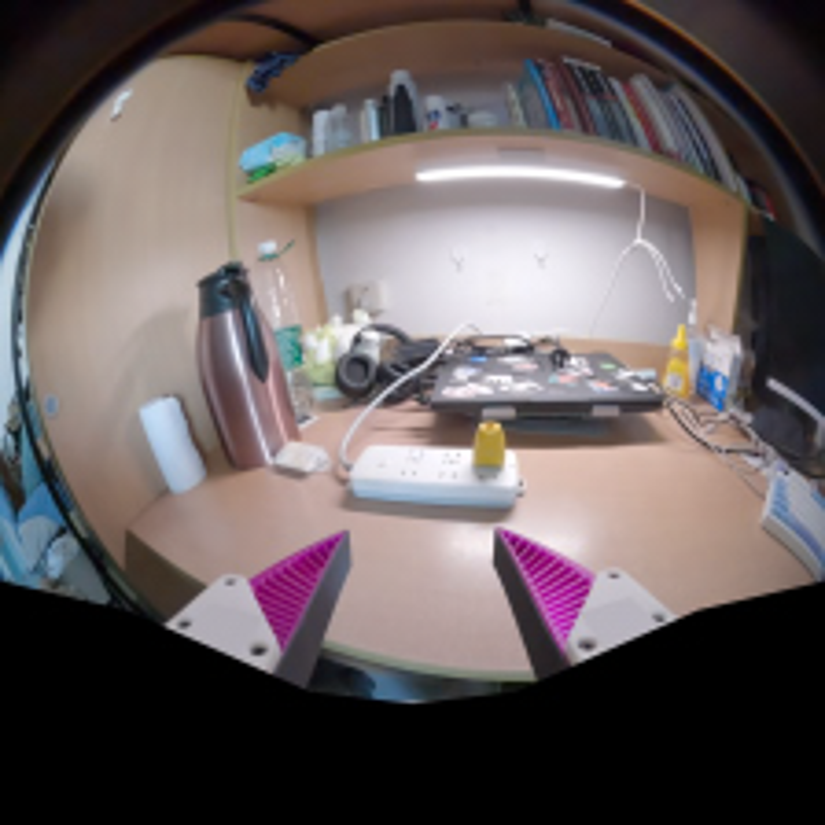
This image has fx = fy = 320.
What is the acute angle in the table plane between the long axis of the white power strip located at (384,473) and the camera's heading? Approx. 75 deg
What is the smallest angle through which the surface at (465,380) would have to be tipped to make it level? Approx. 1 deg
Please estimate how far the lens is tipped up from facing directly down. Approx. 66 deg
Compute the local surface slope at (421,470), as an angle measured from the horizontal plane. Approx. 1 deg
